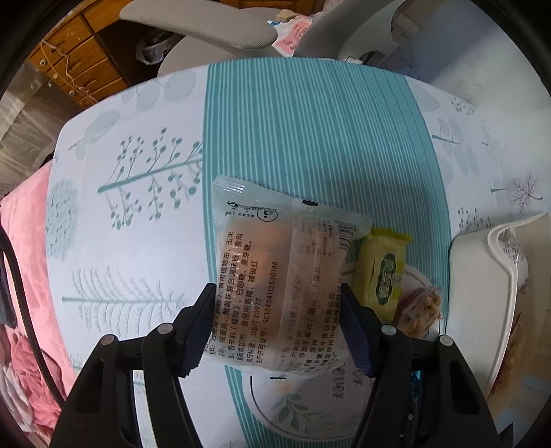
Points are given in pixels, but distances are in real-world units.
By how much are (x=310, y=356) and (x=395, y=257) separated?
3.82 inches

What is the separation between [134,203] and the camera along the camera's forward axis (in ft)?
0.476

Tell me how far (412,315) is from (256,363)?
4.78 inches

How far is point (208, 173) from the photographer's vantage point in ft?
0.495

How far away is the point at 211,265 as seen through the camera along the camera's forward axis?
147 millimetres

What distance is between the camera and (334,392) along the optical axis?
14.7 cm

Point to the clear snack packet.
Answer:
(279,286)

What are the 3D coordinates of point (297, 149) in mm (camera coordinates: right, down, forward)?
(18, -66, 157)

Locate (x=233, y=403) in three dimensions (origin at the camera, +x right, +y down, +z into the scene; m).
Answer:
(-0.036, 0.149, 0.140)

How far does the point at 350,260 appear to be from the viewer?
15.3 cm

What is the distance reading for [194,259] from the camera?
0.480 feet

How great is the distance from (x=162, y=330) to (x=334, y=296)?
0.083 metres

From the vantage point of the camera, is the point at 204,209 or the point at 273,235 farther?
the point at 204,209

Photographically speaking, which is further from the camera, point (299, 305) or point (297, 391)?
point (297, 391)

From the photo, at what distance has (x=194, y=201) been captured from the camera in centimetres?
14.9

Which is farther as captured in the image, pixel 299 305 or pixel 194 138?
pixel 194 138

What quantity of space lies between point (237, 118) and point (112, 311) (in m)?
0.199

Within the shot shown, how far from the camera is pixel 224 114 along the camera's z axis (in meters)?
0.154
